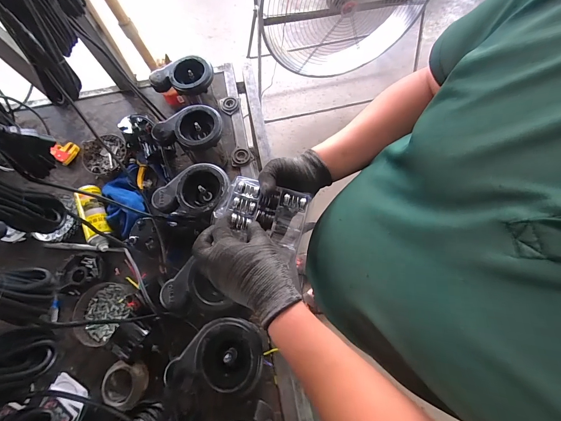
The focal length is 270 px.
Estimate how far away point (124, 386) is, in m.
0.565
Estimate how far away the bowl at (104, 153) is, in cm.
84.7
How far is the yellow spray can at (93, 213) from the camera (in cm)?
74.6
